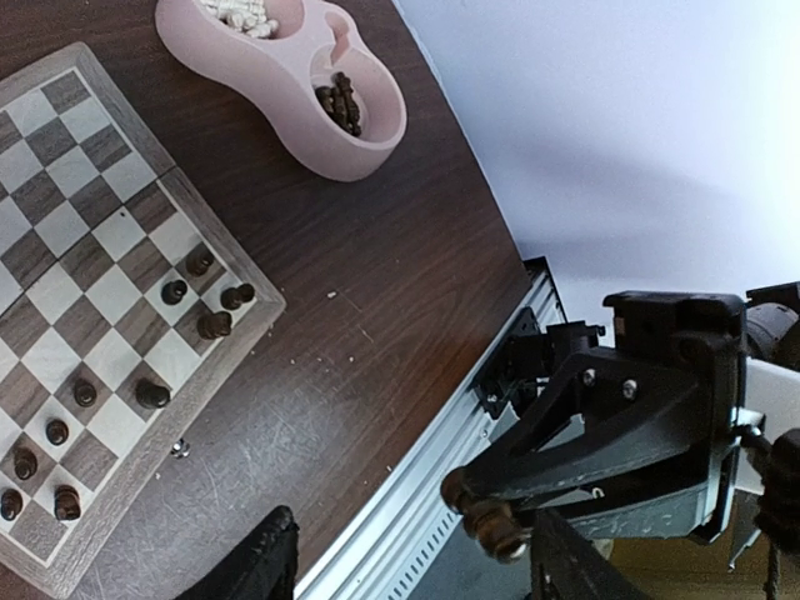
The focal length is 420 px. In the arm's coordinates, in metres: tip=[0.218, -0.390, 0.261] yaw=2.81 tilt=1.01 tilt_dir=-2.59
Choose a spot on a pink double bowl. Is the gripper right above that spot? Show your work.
Pink double bowl: at (300, 138)
Where the gripper would land: (176, 452)
Offset right in the picture ≈ 0.066 m
Offset up in the picture ≈ 0.285 m
Picture right, in the arm's axes = (cos(yaw), sin(yaw)) = (cos(2.81), sin(2.81)) = (-0.946, 0.326)
Picture up, in the arm's axes = (-sin(yaw), cos(yaw)) = (-0.326, -0.946)
Move = offset right × picture right + offset up × picture up = 0.066 × (-0.946, 0.326) + 0.285 × (-0.326, -0.946) = (-0.155, -0.248) m
Target = tip + move = (0.218, -0.390) + (-0.155, -0.248) = (0.063, -0.638) m
Length of the move = √((-0.155)² + (-0.248)²) = 0.292 m
Lined up (within 0.02 m)? 0.292 ≥ 0.02, so no
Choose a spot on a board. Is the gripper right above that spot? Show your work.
Board: at (88, 238)
Where the gripper would land: (176, 452)
Offset right in the picture ≈ -0.087 m
Offset up in the picture ≈ 0.131 m
Picture right, in the arm's axes = (cos(yaw), sin(yaw)) = (cos(2.81), sin(2.81)) = (-0.946, 0.326)
Picture up, in the arm's axes = (-sin(yaw), cos(yaw)) = (-0.326, -0.946)
Move = offset right × picture right + offset up × picture up = -0.087 × (-0.946, 0.326) + 0.131 × (-0.326, -0.946) = (0.040, -0.152) m
Target = tip + move = (0.218, -0.390) + (0.040, -0.152) = (0.258, -0.542) m
Length of the move = √(0.040² + (-0.152)²) = 0.157 m
Lined up (within 0.02 m)? 0.157 ≥ 0.02, so no
